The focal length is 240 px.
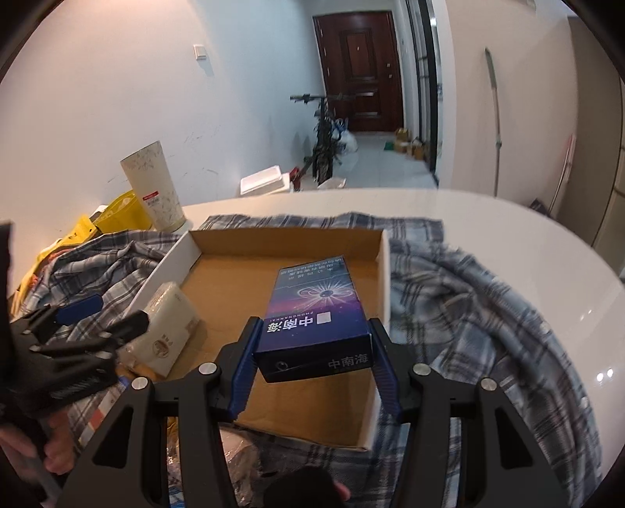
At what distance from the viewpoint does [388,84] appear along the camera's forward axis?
278.9 centimetres

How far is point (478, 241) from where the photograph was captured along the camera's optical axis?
0.254 meters

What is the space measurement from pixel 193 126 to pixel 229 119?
326mm

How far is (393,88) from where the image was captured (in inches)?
110.27

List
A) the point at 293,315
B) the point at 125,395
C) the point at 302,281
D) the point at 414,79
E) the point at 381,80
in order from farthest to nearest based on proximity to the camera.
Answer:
the point at 381,80
the point at 414,79
the point at 302,281
the point at 293,315
the point at 125,395

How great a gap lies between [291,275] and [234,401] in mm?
92

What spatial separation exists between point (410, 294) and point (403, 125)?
394.1 cm

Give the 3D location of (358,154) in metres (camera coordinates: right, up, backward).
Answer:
(0.577, 1.306, -2.704)

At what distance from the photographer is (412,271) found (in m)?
0.214

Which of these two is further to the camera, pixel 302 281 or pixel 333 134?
pixel 333 134

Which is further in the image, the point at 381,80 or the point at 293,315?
the point at 381,80

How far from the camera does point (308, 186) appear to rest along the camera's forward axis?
193.7cm

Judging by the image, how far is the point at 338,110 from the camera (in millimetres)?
3280

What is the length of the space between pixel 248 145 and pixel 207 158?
430 millimetres

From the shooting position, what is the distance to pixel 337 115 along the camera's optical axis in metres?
3.336

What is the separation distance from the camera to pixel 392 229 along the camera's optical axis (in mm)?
291

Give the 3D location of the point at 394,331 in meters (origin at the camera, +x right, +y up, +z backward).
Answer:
(0.069, -0.058, -0.186)

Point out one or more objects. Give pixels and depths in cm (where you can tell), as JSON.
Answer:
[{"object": "packet", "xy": [168, 324], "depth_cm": 18.0}, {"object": "dark brown door", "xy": [359, 70], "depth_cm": 274.8}, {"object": "bicycle", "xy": [324, 133], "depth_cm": 204.3}, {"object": "carton", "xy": [318, 309], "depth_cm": 11.0}, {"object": "shallow cardboard tray", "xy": [289, 242], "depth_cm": 25.2}, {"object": "white counter", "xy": [527, 242]}]
